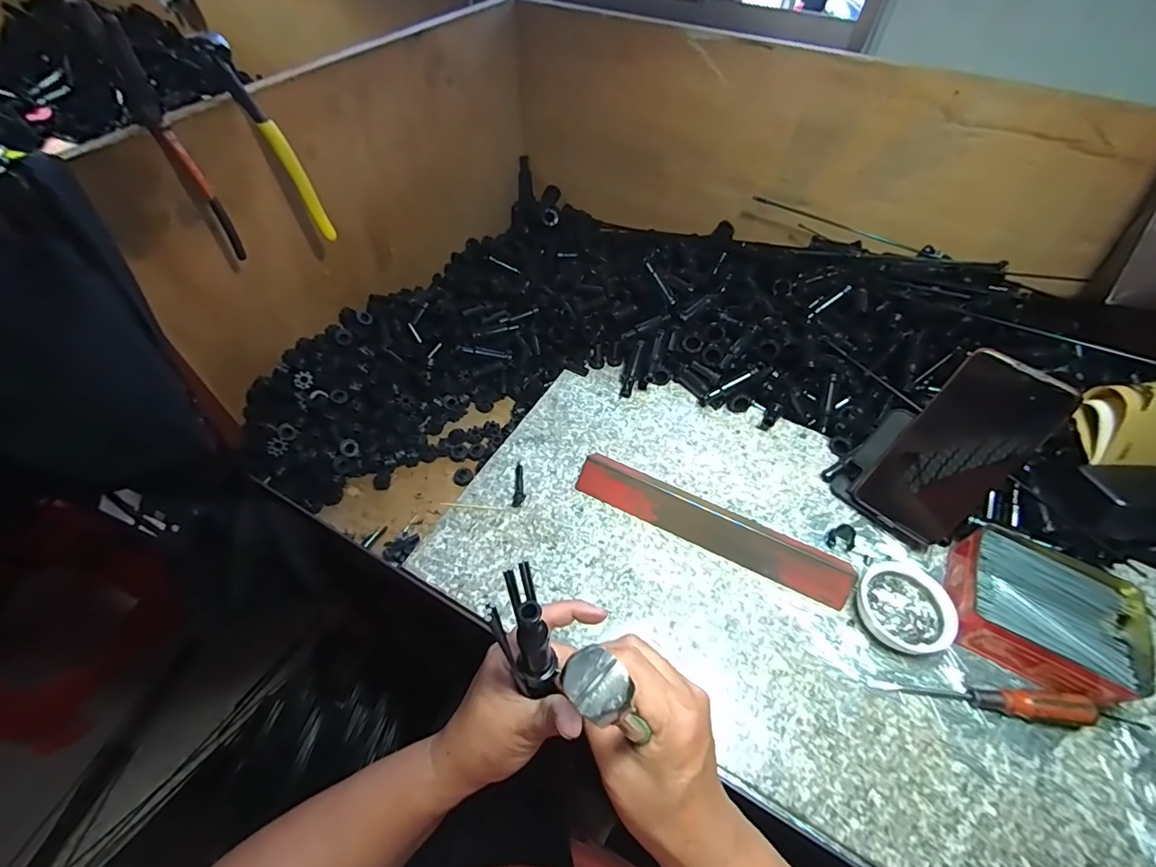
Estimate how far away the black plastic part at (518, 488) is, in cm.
49.6
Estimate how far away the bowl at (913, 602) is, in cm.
41.8
